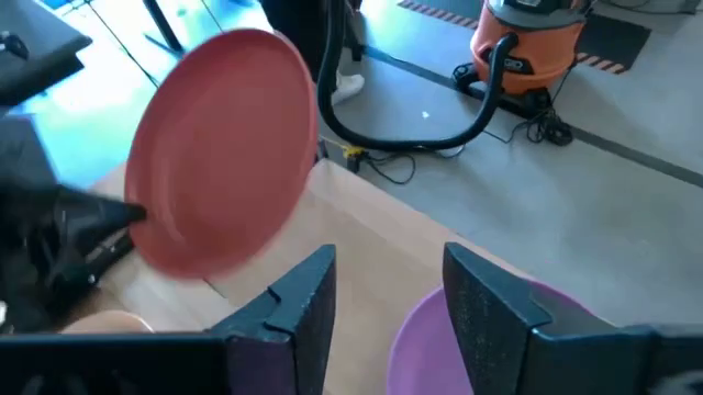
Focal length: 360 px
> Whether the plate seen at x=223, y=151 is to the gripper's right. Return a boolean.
False
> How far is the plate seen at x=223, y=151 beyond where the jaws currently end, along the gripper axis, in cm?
Around 18.5 centimeters to go.
